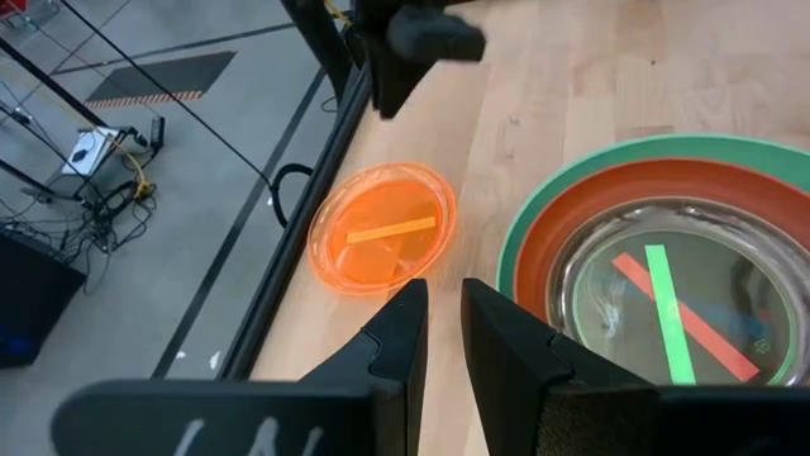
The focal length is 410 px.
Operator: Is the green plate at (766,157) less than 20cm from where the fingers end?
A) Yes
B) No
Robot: B
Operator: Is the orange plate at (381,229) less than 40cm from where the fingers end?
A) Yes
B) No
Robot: A
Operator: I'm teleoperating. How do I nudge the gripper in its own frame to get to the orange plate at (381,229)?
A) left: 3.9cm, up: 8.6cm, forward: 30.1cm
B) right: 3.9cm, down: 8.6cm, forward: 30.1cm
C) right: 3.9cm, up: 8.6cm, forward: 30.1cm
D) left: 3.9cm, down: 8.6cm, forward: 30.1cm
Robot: D
